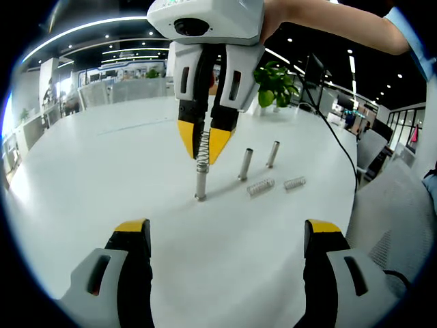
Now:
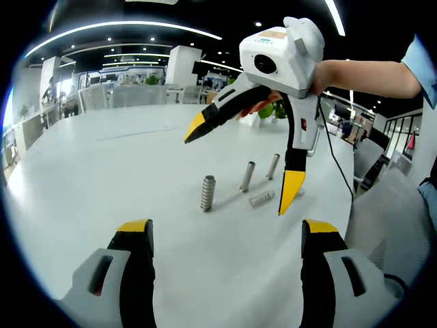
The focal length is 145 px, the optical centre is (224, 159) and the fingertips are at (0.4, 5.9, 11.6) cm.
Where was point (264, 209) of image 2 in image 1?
[263, 198]
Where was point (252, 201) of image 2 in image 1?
[250, 190]
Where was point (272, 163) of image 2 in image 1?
[272, 151]
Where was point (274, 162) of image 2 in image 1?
[274, 150]
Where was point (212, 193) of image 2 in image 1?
[206, 181]
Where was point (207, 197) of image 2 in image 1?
[201, 185]
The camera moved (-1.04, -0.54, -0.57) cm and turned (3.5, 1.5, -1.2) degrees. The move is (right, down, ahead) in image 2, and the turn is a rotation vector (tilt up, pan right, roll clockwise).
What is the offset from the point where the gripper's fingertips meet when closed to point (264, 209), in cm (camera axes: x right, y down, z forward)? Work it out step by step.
In image 1: (263, 198)
Lens distortion: small
Corrected for the turn = (263, 198) rotated by (-3.5, -1.5, 1.2) degrees = (259, 208)
Disparity in x = 259 - 264 = -5 px, too small to triangulate
Depth ≈ 22.1 cm
Right of the camera ≈ 6.6 cm
Down from the camera ≈ 8.2 cm
Offset = (right, down, depth) - fingertips = (6.6, 8.2, 22.1) - (0.4, 5.9, 11.6) = (6.2, 2.3, 10.5) cm
If I closed now, would that point be between the fingertips? no
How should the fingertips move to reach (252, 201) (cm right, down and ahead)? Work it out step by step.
In image 1: (250, 190)
Lens distortion: small
Corrected for the turn = (250, 190) rotated by (-3.5, -1.5, 1.2) degrees = (246, 200)
Disparity in x = 246 - 252 = -6 px, too small to triangulate
Depth ≈ 22.2 cm
Right of the camera ≈ 4.5 cm
Down from the camera ≈ 6.8 cm
Offset = (right, down, depth) - fingertips = (4.5, 6.8, 22.2) - (0.4, 5.9, 11.6) = (4.1, 0.9, 10.6) cm
If I closed now, would that point be between the fingertips? no
